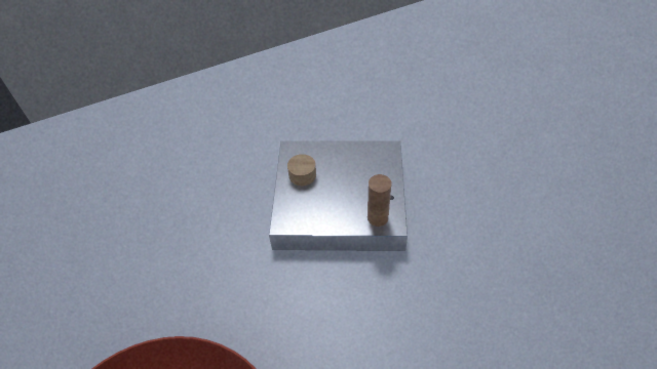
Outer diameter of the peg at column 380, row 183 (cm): 1.5
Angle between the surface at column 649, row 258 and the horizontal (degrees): 0
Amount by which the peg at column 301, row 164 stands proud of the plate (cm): 1.2
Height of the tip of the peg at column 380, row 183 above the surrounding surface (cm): 3.8
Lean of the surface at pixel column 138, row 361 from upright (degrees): 10
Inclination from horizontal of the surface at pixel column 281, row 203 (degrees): 0
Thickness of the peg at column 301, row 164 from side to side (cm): 2.0
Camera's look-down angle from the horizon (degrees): 51
